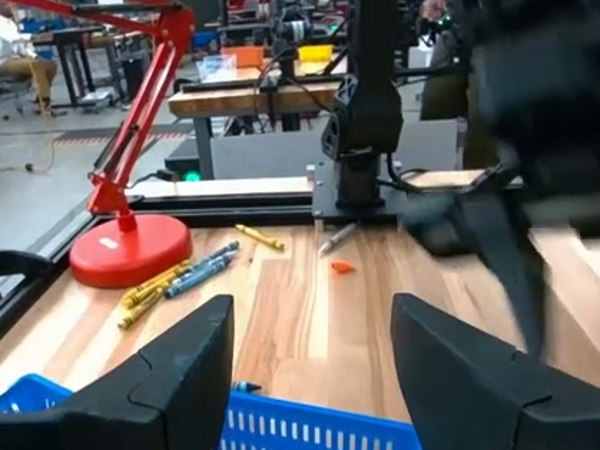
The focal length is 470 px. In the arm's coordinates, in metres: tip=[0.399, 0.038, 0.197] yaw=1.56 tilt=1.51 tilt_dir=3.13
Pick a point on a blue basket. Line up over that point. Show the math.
Blue basket: at (297, 447)
Spot straight below the gripper: below the image
Offset right in the image ≈ -0.010 m
Offset up in the image ≈ 0.117 m
Image right, in the arm's axes = (cos(yaw), sin(yaw)) = (cos(1.56), sin(1.56)) = (0.011, 1.000)
Image up, in the arm's axes = (-sin(yaw), cos(yaw)) = (-1.000, 0.011)
Move = offset right * image right + offset up * image up = -0.010 * (0.011, 1.000) + 0.117 * (-1.000, 0.011) = (-0.117, -0.009) m
New position = tip + move = (0.399, 0.038) + (-0.117, -0.009) = (0.282, 0.029) m
Length of the move = sqrt((-0.117)^2 + (-0.009)^2) = 0.117 m
Lined up before moving (within 0.02 m)? 0.117 >= 0.02, so no
